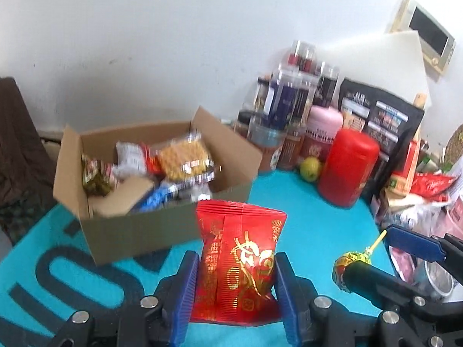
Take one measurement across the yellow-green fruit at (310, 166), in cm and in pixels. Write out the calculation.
Real span ≈ 6.3 cm
Edges: (305, 181), (314, 155)
Span in the image = sqrt((314 - 305)^2 + (181 - 155)^2) = 28 px
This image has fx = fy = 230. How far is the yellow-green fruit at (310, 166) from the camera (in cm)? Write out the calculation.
Distance = focal length * real span / span in the image = 230 * 6.3 / 28 = 51.8 cm
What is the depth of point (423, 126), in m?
0.55
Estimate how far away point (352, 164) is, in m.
0.41
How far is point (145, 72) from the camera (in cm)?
59.0
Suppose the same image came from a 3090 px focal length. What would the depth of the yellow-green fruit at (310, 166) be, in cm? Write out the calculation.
Distance = focal length * real span / span in the image = 3090 * 6.3 / 28 = 695.2 cm
